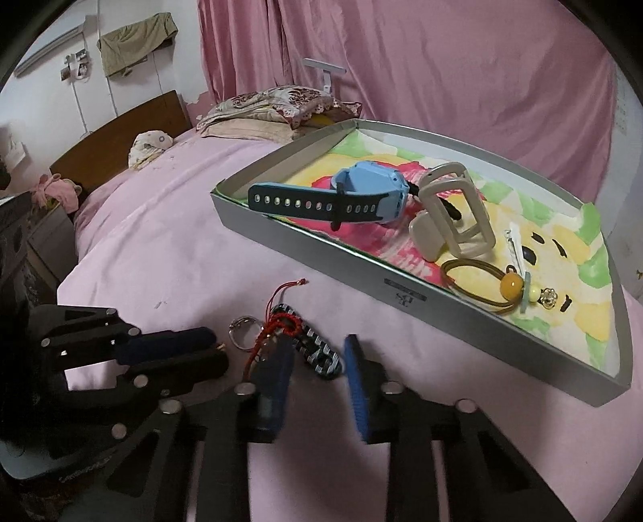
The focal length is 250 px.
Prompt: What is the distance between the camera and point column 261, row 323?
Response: 5.5 in.

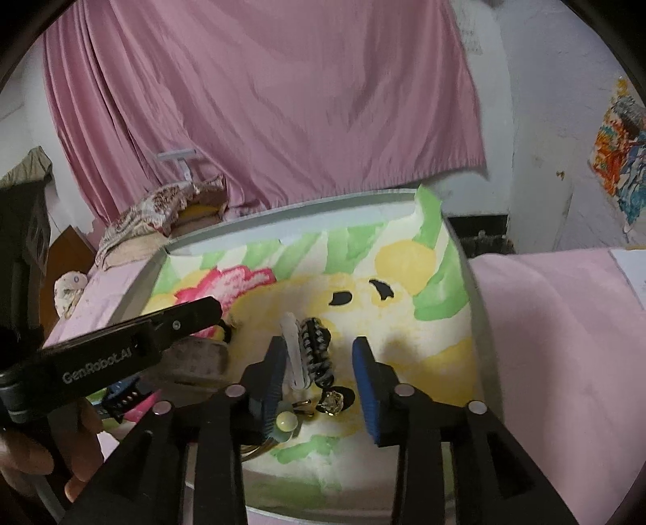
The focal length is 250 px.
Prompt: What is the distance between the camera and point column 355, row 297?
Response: 7.4 in.

